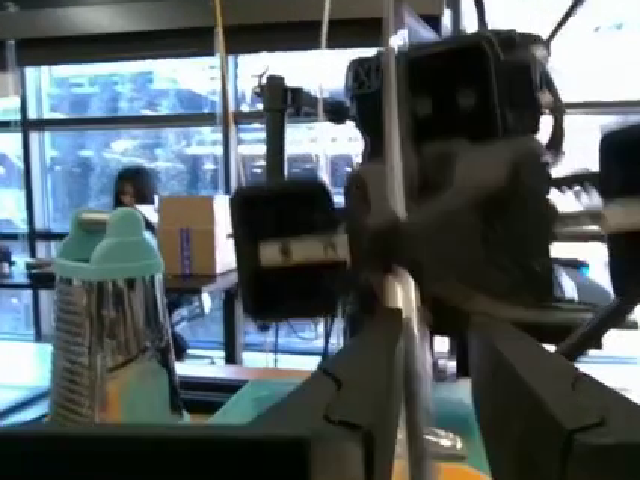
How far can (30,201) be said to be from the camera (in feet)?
12.36

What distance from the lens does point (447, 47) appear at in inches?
7.89

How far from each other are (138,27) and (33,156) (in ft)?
3.94

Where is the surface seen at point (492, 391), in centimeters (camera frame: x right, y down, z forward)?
(3.0, 2.6, 8.1)

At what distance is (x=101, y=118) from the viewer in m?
3.58

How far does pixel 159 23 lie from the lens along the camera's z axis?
131.93 inches

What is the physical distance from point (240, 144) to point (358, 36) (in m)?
1.02

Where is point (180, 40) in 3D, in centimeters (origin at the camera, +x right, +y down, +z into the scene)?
(-90.3, -131.3, 336.1)

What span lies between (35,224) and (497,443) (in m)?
4.22

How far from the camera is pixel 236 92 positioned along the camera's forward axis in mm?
3377

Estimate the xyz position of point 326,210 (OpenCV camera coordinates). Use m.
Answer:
(0.004, -0.013, 0.216)

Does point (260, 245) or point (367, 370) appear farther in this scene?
point (260, 245)

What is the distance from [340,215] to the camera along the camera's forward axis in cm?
21.6

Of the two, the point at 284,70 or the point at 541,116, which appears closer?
the point at 541,116

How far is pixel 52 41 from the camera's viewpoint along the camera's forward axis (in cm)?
359.0

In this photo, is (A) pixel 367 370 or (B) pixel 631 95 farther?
(B) pixel 631 95

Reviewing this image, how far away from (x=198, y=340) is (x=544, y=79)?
2.92 m

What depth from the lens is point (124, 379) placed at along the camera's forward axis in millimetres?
525

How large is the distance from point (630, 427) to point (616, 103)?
132.53 inches

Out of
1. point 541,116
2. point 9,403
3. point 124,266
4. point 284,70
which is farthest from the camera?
point 284,70

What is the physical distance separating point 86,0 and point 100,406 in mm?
3690

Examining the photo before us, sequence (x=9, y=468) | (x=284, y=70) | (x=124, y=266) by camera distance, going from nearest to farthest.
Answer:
(x=9, y=468) < (x=124, y=266) < (x=284, y=70)

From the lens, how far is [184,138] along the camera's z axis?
344.0 cm
